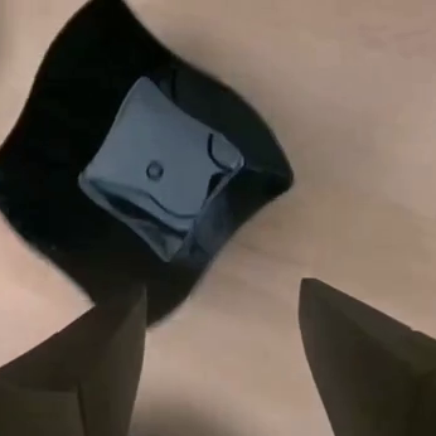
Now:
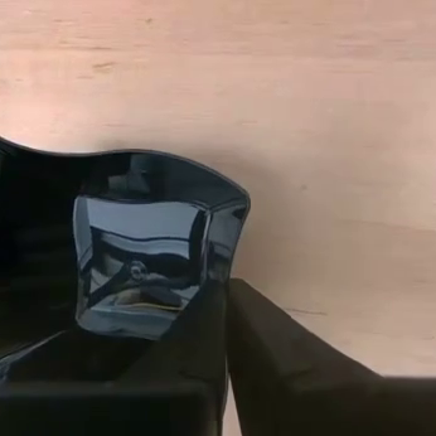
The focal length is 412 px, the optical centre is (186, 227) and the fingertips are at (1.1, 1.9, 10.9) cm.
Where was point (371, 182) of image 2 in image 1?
[366, 152]
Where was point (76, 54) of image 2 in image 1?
out of view
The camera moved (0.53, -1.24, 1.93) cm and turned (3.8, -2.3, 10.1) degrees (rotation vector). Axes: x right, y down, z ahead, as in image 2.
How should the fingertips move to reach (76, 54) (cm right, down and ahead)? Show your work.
In image 1: out of view, so can't triangulate
Depth: about 14.6 cm
Right of the camera = (x - centre x) * depth / focal length = (76 - 186) * 14.6 / 412 = -3.9 cm
Down from the camera = (y - centre y) * depth / focal length = (54 - 227) * 14.6 / 412 = -6.1 cm
From the fingertips = (right, down, depth) - fingertips = (-3.9, -6.1, 14.6) - (1.1, 1.9, 10.9) = (-5.0, -8.0, 3.7) cm
Between the fingers? no
